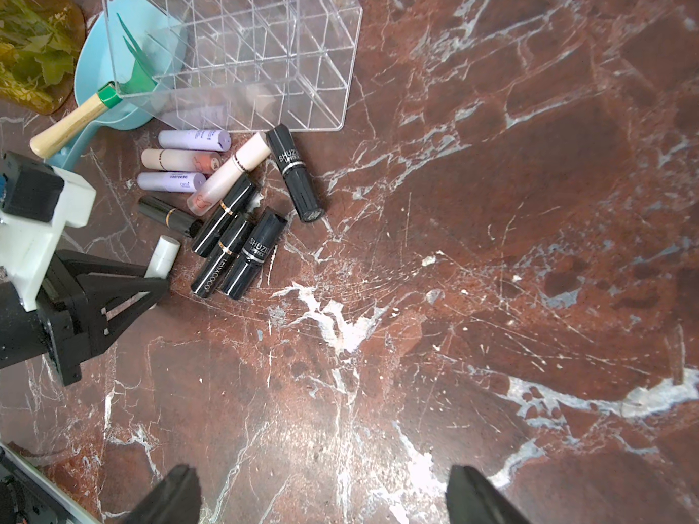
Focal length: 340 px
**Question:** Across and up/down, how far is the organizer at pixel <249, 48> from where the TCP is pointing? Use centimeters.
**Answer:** left by 6.6, up by 12.7

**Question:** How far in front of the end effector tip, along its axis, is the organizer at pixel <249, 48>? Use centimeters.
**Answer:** 29.8

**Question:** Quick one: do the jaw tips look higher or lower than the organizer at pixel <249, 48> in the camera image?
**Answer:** lower

